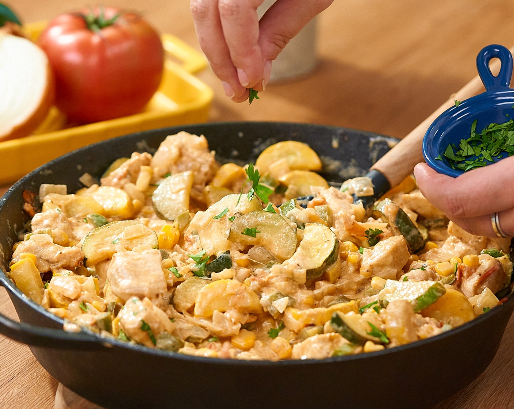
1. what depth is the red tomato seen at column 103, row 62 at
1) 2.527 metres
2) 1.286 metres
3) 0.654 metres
3
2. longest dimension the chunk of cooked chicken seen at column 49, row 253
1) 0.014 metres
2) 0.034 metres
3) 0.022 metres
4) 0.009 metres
2
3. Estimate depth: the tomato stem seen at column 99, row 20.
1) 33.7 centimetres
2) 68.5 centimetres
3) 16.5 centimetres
2
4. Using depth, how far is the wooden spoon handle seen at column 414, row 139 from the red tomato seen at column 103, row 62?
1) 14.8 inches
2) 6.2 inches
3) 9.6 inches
3
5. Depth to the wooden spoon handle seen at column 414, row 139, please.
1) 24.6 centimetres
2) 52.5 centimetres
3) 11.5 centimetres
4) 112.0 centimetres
2
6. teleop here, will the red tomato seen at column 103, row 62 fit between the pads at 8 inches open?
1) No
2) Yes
2
